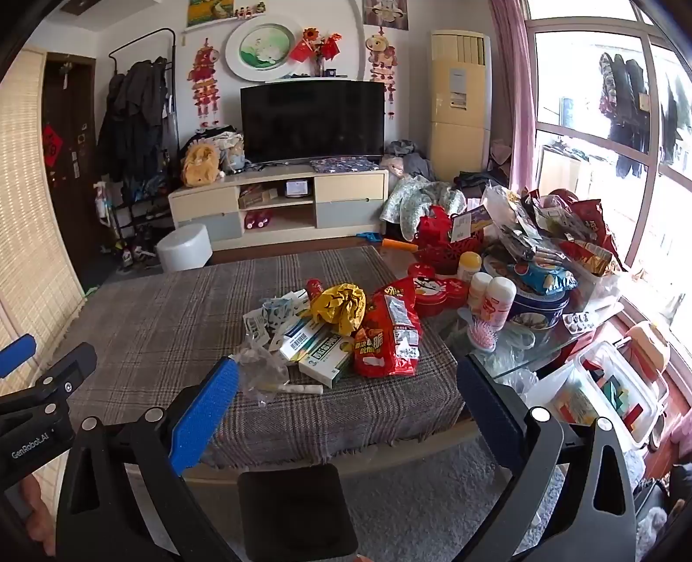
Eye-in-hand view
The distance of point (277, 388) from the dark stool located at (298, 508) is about 233 millimeters.
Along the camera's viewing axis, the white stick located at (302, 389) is 382 millimeters out.
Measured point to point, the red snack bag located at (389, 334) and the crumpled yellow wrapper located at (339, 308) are 91 millimeters apart.
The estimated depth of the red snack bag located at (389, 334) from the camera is 420 millimeters.
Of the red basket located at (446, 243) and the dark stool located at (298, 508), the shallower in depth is the dark stool.
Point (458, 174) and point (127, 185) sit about 2587 millimeters from each other.
